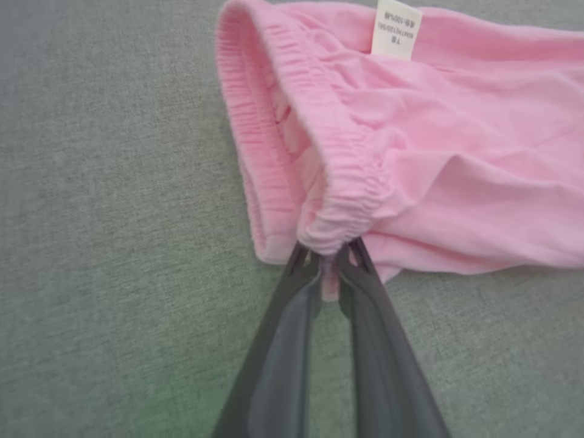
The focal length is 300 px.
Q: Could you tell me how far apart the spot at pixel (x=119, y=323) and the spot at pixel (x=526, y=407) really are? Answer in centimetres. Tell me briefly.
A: Going straight from the spot at pixel (x=119, y=323) to the spot at pixel (x=526, y=407) covers 15.9 centimetres.
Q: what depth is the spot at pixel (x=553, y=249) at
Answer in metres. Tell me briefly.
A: The camera is separated from the spot at pixel (x=553, y=249) by 0.108 metres.
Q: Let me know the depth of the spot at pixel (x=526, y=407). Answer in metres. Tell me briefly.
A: The distance between the lens and the spot at pixel (x=526, y=407) is 0.110 metres.
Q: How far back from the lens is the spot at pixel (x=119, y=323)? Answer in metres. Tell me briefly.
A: The spot at pixel (x=119, y=323) has a depth from the camera of 0.110 metres.
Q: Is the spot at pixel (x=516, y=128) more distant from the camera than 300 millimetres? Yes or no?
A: no
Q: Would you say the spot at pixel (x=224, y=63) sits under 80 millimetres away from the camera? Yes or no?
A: no
